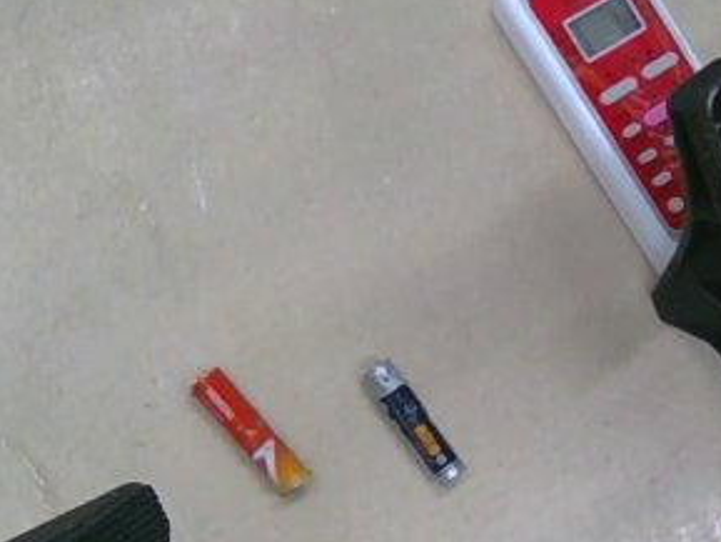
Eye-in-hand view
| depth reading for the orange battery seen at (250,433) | 12.5 in |
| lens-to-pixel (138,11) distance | 13.5 in |
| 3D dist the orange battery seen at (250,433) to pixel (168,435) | 1.0 in |
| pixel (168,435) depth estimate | 12.7 in |
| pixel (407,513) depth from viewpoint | 13.0 in |
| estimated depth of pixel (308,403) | 13.1 in |
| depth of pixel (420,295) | 13.6 in |
